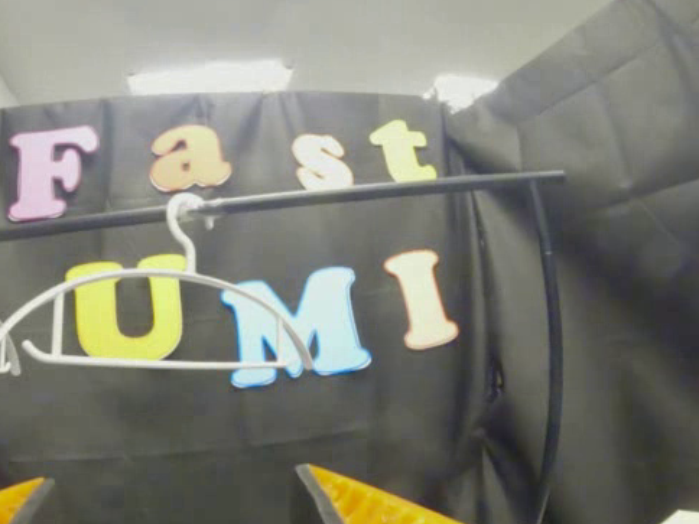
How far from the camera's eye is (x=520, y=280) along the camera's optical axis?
1148 millimetres

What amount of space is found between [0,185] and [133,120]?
17.35 inches

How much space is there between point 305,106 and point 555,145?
2.573 ft

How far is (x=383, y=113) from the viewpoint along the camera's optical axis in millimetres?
1306

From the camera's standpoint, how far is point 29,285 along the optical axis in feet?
3.023

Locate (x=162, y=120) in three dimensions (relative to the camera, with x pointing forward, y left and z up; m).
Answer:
(1.178, 0.509, 0.464)

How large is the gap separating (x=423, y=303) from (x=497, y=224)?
1.030 ft

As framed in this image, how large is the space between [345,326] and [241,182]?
1.643 feet

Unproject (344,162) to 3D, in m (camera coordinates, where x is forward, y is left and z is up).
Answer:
(1.239, 0.004, 0.302)

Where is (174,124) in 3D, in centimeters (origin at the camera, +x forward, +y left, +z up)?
(118.3, 47.4, 44.6)

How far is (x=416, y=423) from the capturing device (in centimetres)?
110.3

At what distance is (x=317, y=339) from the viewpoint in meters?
1.075

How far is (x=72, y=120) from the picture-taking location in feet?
3.570

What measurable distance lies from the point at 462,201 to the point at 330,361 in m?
0.593

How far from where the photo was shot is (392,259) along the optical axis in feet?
3.819

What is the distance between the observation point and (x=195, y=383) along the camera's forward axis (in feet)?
3.142

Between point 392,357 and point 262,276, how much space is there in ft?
1.277

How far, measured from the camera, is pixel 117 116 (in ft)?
3.739
